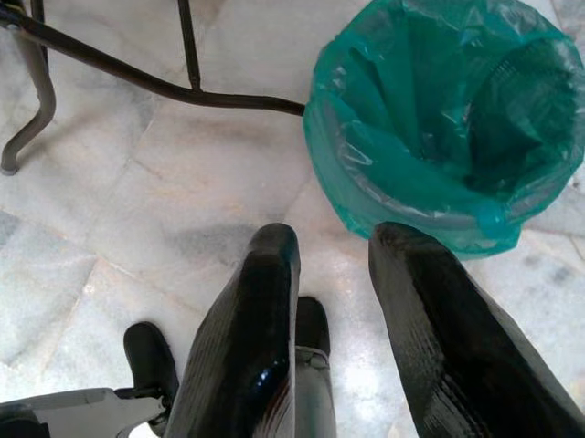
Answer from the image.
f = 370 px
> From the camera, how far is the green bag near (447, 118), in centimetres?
That's 52.4 cm.
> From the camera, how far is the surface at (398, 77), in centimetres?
That's 43.1 cm.
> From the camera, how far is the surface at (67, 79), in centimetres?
That's 74.3 cm.
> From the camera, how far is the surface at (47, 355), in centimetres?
That's 65.9 cm.
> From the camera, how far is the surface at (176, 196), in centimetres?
That's 68.4 cm.
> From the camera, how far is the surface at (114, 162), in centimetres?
That's 70.5 cm.
